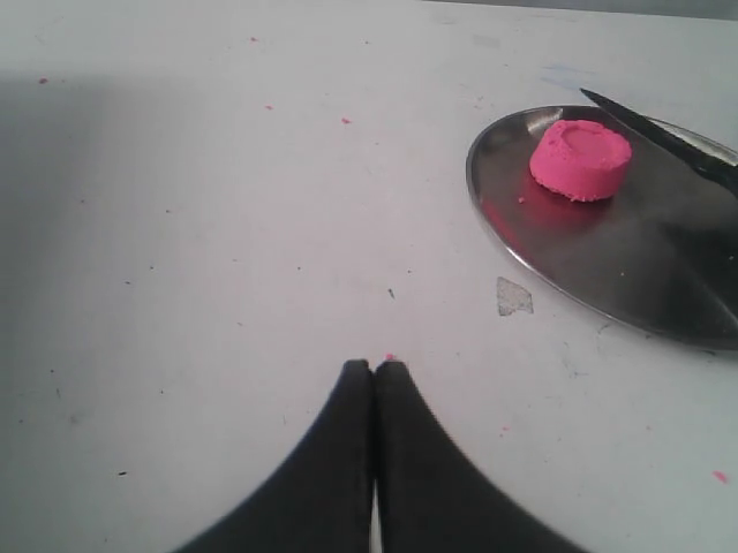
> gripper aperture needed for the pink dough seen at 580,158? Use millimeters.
Probably around 63 millimeters.
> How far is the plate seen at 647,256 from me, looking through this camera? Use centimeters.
37.6 centimeters or so.
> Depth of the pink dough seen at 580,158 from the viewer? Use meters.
Close to 0.398 meters.
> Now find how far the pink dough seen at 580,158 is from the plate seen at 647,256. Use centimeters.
Around 8.0 centimeters.
